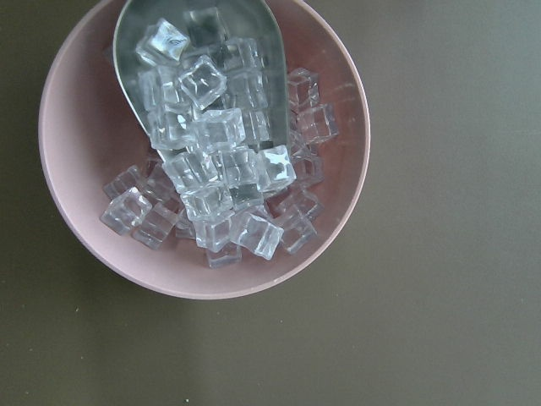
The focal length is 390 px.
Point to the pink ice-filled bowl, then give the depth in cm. column 75, row 211, 24cm
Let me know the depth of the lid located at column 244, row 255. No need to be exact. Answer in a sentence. I can't find the lid in this picture.
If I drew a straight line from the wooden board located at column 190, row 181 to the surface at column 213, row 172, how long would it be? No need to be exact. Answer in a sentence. I don't see any wooden board in this image.
